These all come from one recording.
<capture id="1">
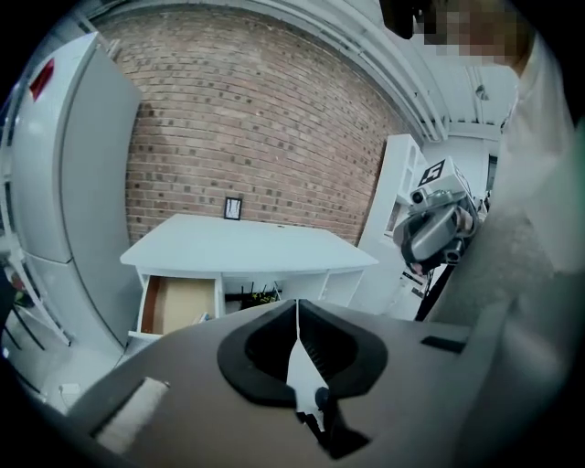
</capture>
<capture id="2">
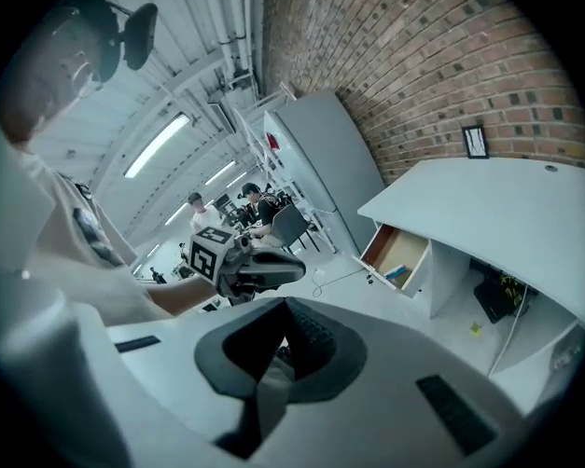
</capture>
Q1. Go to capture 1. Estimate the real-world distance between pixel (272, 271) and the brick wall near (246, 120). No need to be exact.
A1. Roughly 0.96 meters

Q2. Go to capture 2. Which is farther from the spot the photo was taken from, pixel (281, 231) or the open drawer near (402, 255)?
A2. Pixel (281, 231)

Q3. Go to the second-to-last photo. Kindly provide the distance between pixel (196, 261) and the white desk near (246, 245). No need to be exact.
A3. Roughly 0.24 meters

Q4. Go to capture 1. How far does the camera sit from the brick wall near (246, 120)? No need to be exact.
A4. Roughly 0.74 meters

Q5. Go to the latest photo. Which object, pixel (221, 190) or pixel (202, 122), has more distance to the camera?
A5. Pixel (221, 190)

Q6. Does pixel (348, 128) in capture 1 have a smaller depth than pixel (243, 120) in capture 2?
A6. Yes

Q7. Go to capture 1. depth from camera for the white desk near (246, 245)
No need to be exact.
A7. Roughly 0.62 meters

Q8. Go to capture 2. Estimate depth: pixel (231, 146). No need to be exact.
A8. Roughly 3.57 meters

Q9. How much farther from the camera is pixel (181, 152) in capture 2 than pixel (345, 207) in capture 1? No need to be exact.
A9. 0.97 meters

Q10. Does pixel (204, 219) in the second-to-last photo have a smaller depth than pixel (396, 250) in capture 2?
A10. No

